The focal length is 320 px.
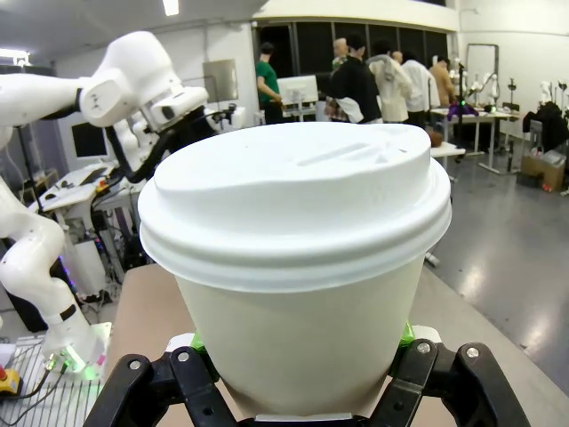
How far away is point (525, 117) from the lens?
339.5 cm

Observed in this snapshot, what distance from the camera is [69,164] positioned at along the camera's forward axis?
5.185m

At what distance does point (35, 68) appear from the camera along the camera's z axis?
3.829 meters

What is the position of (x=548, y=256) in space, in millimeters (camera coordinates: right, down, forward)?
(2158, 294, 2008)

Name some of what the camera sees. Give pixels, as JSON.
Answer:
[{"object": "white plastic lid", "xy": [298, 190]}]

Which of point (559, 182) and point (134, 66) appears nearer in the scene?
point (134, 66)

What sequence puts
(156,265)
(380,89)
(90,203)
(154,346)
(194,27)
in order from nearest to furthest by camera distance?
(154,346) < (156,265) < (90,203) < (380,89) < (194,27)

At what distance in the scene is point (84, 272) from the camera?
2.137 m

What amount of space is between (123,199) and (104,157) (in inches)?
42.04

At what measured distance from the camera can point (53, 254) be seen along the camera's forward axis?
2.160 feet

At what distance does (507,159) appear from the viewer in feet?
14.447

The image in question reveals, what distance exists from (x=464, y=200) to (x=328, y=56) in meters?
4.472

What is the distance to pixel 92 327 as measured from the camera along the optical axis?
0.870m

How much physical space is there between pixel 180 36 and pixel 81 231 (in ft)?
15.650

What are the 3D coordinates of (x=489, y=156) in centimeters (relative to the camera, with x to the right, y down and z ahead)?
(312.2, -98.7, 418.3)

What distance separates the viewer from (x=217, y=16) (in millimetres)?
5046

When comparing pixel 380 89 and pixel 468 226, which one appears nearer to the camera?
pixel 468 226

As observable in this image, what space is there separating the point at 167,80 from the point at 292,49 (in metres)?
6.300
